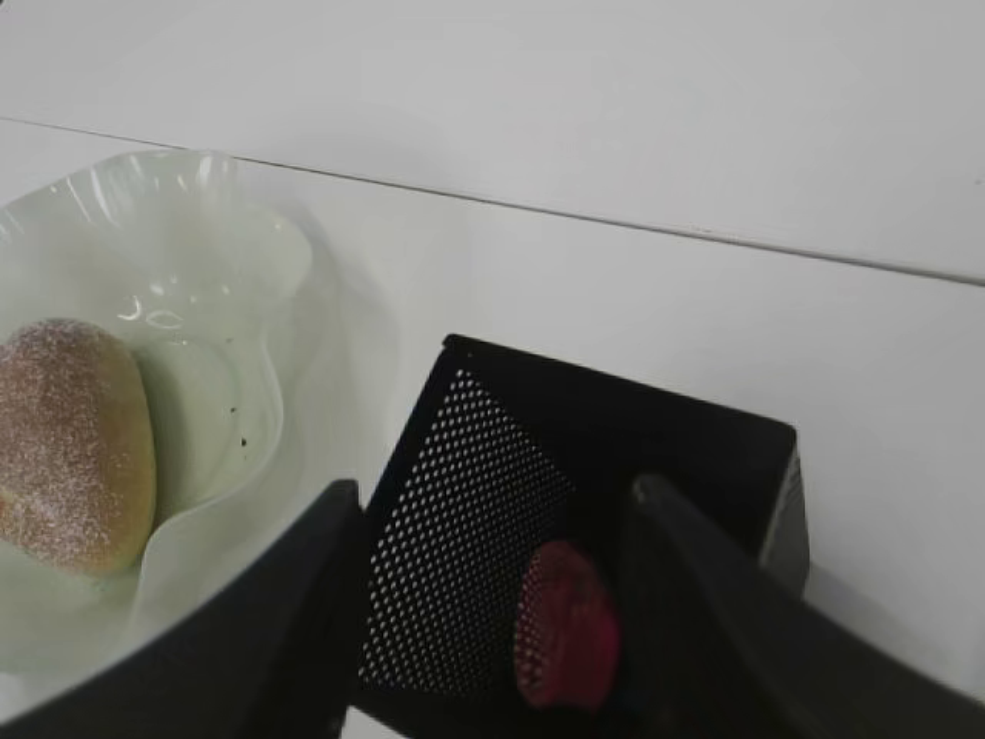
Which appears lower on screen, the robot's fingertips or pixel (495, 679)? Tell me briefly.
In the photo, pixel (495, 679) appears lower than the robot's fingertips.
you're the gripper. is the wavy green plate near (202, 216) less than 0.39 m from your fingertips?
yes
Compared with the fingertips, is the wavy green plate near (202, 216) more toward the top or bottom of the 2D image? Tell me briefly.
The wavy green plate near (202, 216) is closer to the top edge than the fingertips.
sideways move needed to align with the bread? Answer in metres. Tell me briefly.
Around 0.144 m left.
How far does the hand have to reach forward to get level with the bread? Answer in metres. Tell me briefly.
0.133 m.
